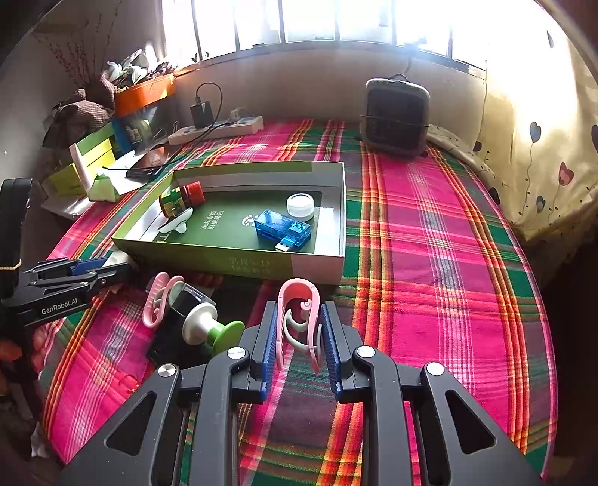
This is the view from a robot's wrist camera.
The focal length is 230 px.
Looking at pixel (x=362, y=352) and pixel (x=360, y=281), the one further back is pixel (x=360, y=281).
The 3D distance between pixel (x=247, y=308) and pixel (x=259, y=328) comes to 8.0 centimetres.
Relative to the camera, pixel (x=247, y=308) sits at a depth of 17.3 centimetres.
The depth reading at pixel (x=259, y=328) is 9.7 centimetres.
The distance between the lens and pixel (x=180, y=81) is 52.3 centimetres.
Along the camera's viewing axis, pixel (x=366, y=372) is 7.0 centimetres out.
